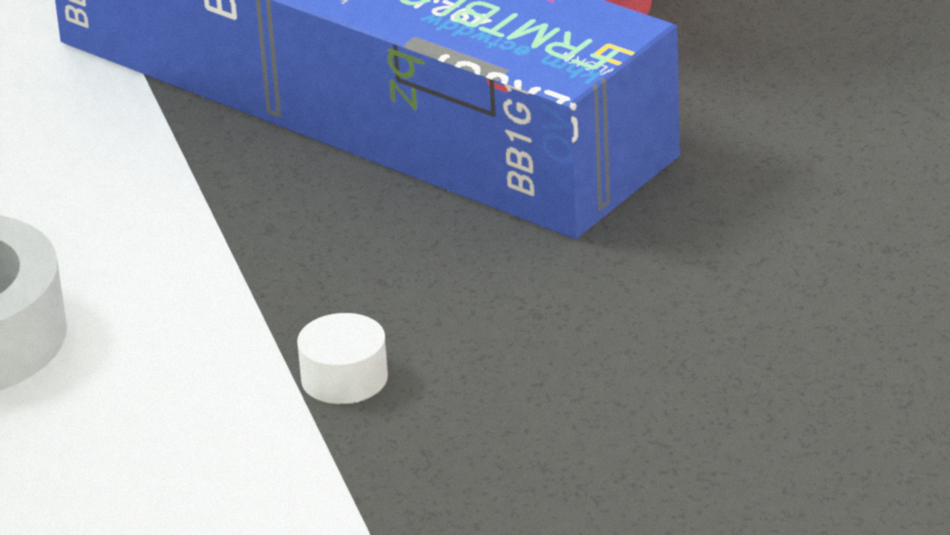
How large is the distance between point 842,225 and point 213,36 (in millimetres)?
171

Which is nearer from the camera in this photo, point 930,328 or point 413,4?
point 930,328

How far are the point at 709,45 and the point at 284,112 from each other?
115mm

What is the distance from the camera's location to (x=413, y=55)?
87.1 centimetres

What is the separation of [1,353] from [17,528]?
0.177ft

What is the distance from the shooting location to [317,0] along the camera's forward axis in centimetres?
89.1

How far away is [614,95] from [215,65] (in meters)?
0.118

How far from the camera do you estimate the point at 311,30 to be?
0.890m

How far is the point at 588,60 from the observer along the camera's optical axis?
86.1cm

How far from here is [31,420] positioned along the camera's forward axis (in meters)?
0.819

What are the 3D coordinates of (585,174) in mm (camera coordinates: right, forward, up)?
(27, 861, 23)

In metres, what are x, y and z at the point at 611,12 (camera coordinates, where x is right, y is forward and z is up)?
(0.034, 0.879, 0.063)

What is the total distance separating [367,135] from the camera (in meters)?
0.896

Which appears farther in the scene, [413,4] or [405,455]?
[413,4]

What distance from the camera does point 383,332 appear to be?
82.1 cm

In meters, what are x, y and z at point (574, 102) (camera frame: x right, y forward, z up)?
(0.024, 0.846, 0.039)

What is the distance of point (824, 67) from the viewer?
0.928 m

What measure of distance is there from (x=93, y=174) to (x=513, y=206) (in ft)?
0.361

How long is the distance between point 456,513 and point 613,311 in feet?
0.271

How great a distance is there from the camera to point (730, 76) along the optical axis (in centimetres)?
92.6

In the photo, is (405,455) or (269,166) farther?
(269,166)
